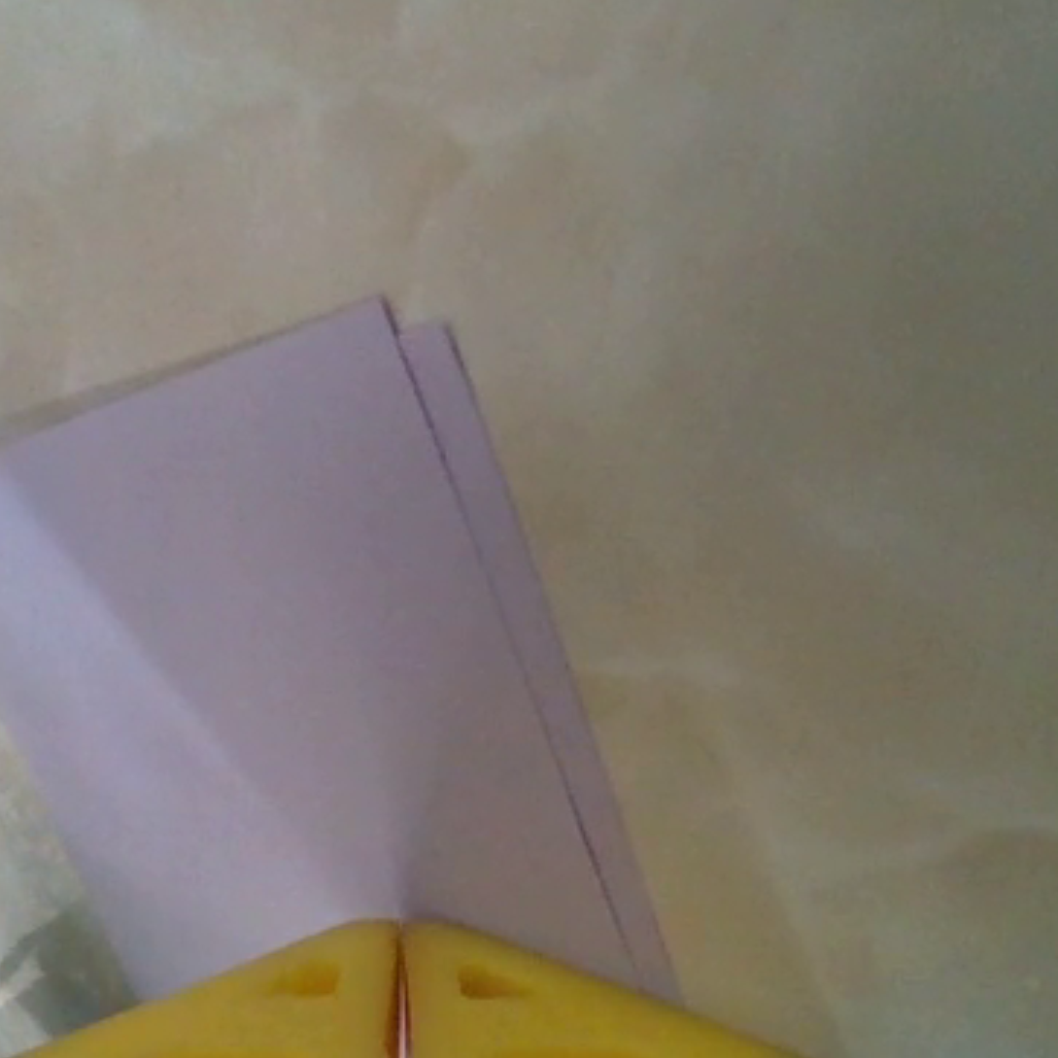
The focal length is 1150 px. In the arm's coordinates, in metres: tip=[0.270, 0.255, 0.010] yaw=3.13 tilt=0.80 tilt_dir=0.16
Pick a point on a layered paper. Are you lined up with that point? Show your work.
Layered paper: pixel (257, 622)
Spot straight below the gripper: (423, 968)
Error right in the picture ≈ -0.017 m
Error up in the picture ≈ 0.028 m
Picture right, in the arm's axes = (cos(yaw), sin(yaw)) = (cos(3.13), sin(3.13)) = (-1.000, 0.012)
Picture up, in the arm's axes = (-sin(yaw), cos(yaw)) = (-0.012, -1.000)
Move = error right · picture right + error up · picture up = -0.017 · (-1.000, 0.012) + 0.028 · (-0.012, -1.000) = (0.017, -0.028) m
New position = tip + move = (0.270, 0.255) + (0.017, -0.028) = (0.287, 0.227) m
Length of the move = √(0.017² + (-0.028)²) = 0.033 m
Lined up (within 0.02 m)? 0.033 ≥ 0.02, so no
